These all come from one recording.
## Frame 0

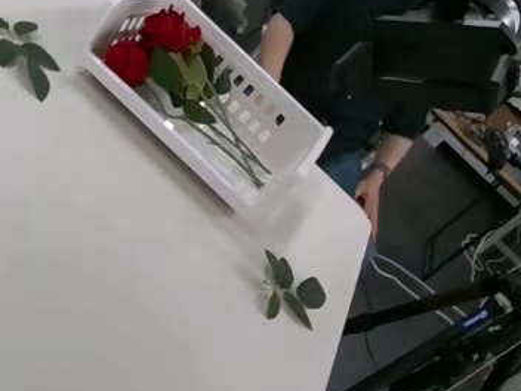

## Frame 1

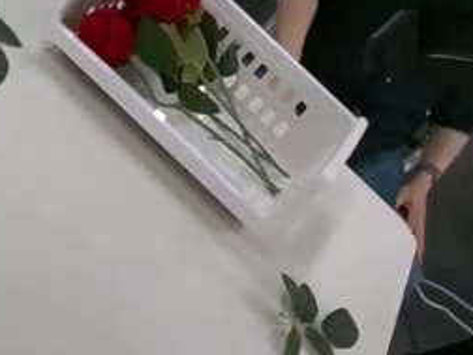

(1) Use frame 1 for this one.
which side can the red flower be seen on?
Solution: left
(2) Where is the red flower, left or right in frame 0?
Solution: left
